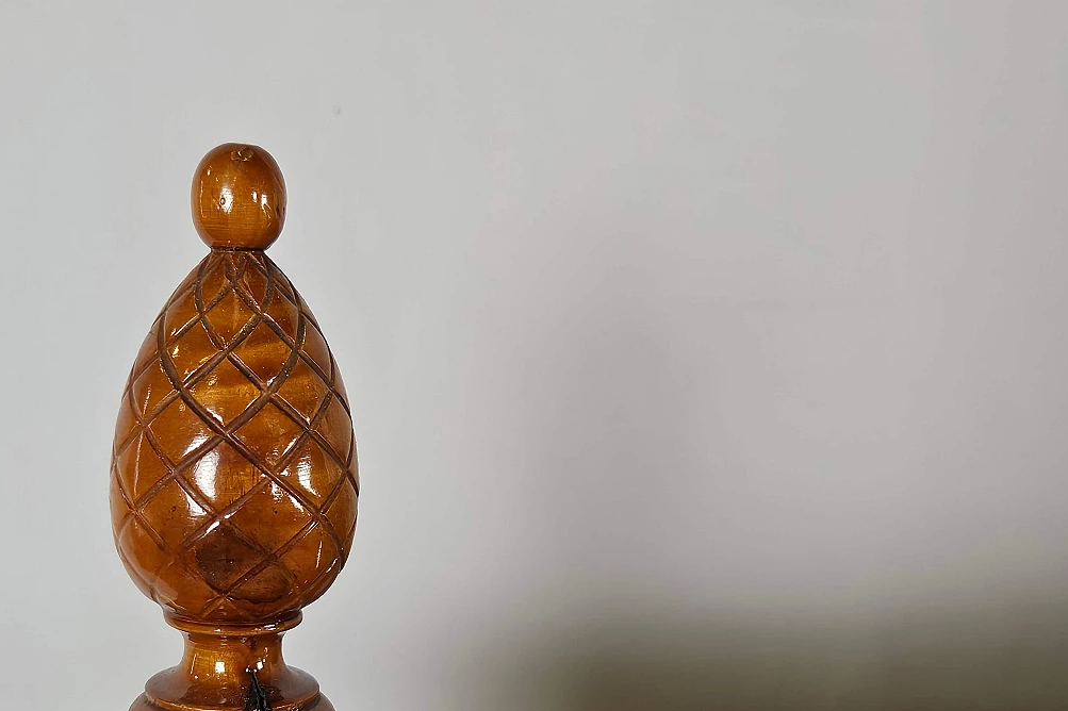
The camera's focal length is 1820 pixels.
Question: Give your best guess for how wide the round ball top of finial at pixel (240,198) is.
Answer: 22 mm

